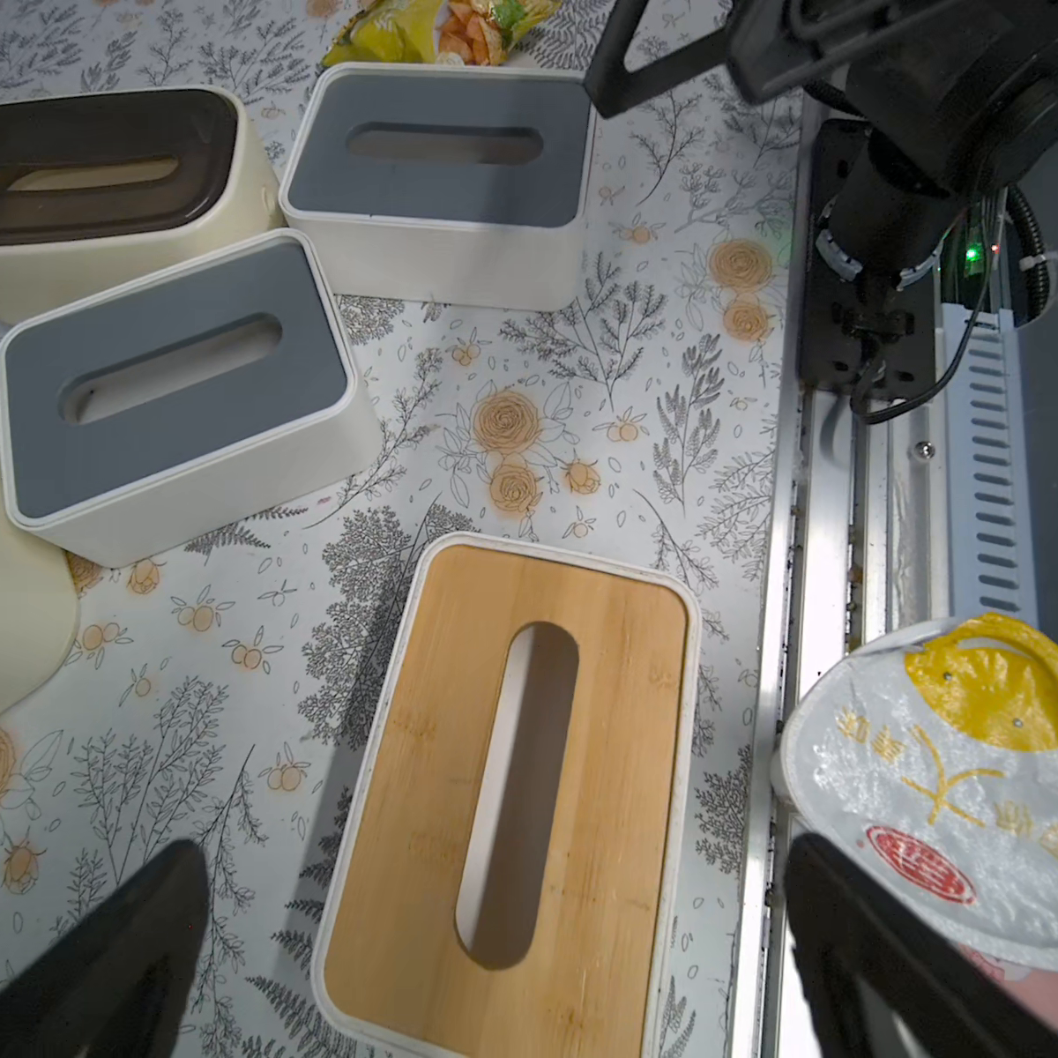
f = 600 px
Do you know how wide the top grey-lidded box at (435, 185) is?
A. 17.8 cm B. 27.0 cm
A

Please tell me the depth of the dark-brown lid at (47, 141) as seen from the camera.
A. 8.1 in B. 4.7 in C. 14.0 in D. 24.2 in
C

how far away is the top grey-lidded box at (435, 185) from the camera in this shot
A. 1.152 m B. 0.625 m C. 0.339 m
C

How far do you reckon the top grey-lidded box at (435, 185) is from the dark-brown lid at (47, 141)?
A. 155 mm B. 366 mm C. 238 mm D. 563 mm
C

